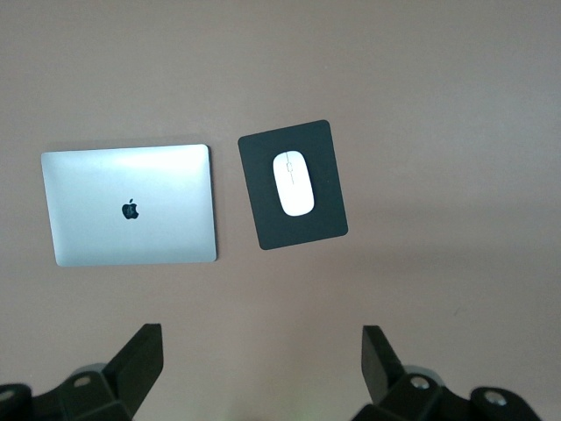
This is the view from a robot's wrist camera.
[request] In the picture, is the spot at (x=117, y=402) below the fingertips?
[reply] yes
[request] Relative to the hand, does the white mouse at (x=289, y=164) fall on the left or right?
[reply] right
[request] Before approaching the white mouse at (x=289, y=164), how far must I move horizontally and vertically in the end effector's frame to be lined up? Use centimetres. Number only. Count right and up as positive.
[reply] [2.1, 11.0]
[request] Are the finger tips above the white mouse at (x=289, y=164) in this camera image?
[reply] no
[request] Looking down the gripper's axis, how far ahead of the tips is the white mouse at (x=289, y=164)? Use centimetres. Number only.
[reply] 43.5
